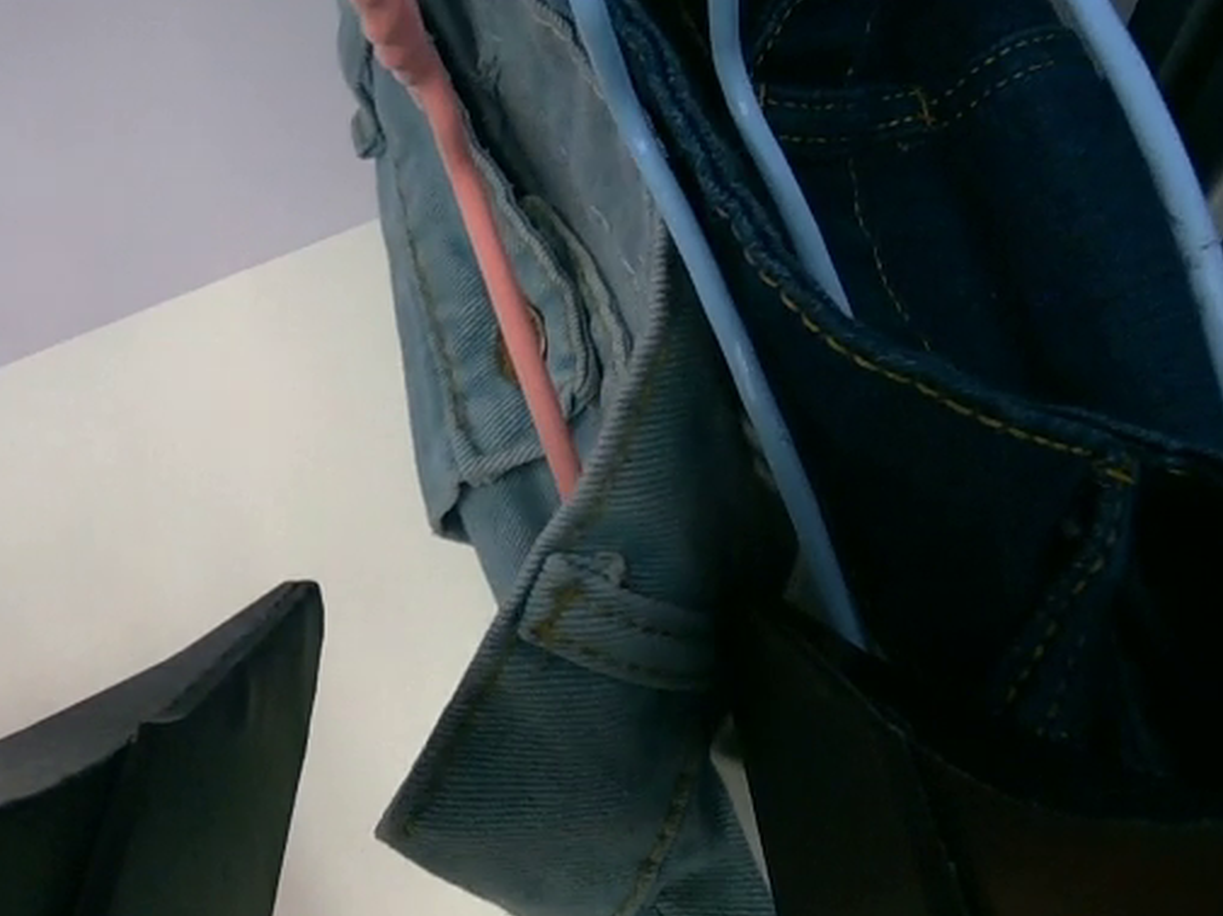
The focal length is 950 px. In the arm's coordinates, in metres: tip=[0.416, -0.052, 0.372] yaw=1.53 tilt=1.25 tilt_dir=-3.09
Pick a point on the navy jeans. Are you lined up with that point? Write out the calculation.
Navy jeans: at (1013, 437)
Spot straight below the gripper: (721, 763)
Gap right in the picture ~ 0.069 m
Gap up in the picture ~ 0.009 m
Picture right, in the arm's axes = (cos(yaw), sin(yaw)) = (cos(1.53), sin(1.53)) = (0.041, 0.999)
Picture up, in the arm's axes = (-sin(yaw), cos(yaw)) = (-0.999, 0.041)
Move = gap right * picture right + gap up * picture up = 0.069 * (0.041, 0.999) + 0.009 * (-0.999, 0.041) = (-0.006, 0.069) m
Target = tip + move = (0.416, -0.052) + (-0.006, 0.069) = (0.410, 0.017) m
Distance to move = sqrt((-0.006)**2 + 0.069**2) = 0.069 m
Lined up (within 0.02 m)? 0.069 >= 0.02, so no
